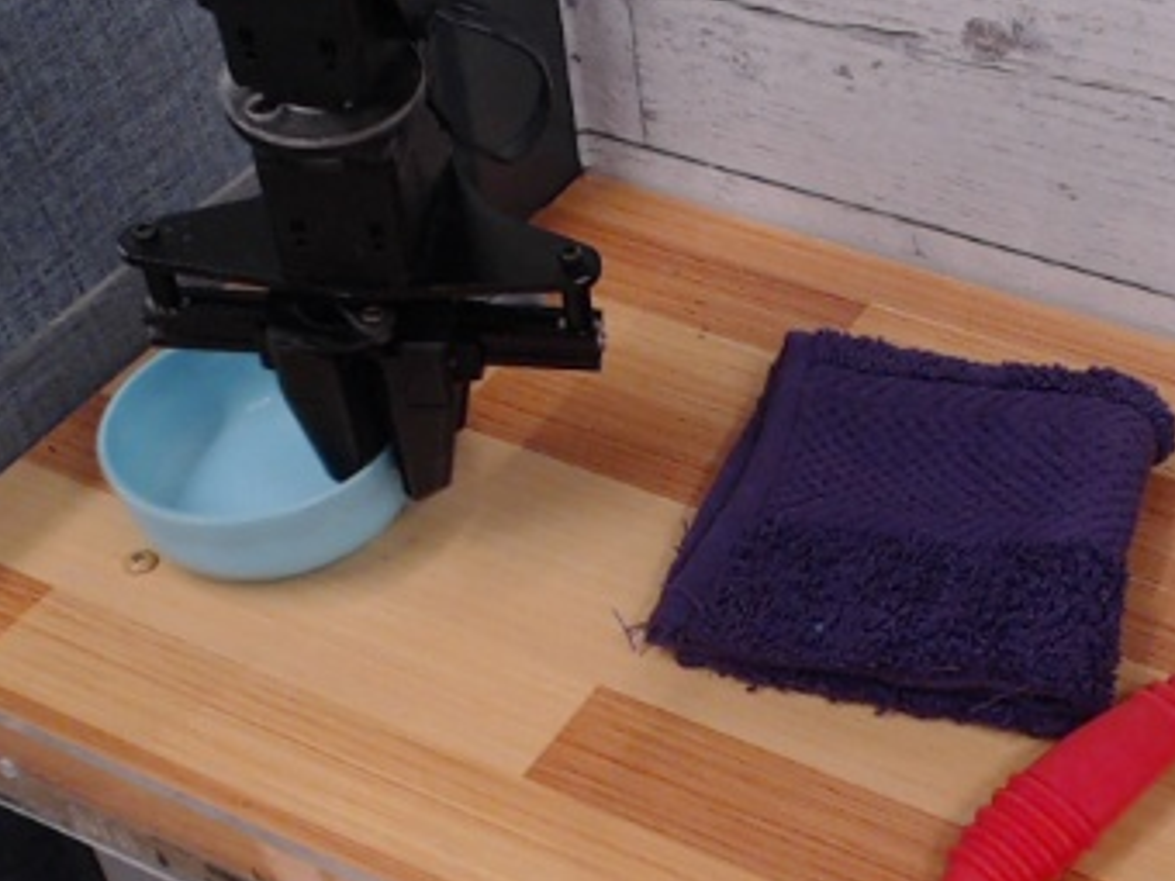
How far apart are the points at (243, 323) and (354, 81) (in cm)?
8.4
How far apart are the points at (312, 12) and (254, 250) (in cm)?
7.6
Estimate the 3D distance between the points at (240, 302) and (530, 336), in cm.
6.6
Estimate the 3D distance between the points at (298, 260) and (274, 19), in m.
0.062
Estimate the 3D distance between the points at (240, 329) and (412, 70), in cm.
8.2
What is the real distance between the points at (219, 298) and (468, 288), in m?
0.063
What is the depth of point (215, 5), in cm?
39.5
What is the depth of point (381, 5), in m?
0.403
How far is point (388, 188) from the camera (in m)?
0.426
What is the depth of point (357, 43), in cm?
39.8
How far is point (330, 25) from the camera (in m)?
0.394
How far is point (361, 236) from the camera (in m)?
0.437
